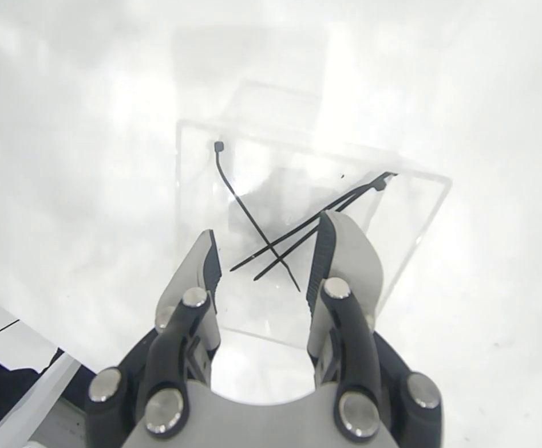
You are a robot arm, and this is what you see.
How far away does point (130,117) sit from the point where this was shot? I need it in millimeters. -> 125 millimeters.
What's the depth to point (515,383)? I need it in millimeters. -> 166 millimeters.
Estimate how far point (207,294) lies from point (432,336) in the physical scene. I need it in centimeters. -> 14.9 centimeters.
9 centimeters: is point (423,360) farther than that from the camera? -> Yep.
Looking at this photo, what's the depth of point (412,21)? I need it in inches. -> 4.0 inches.
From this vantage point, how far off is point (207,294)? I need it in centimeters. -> 8.5 centimeters.
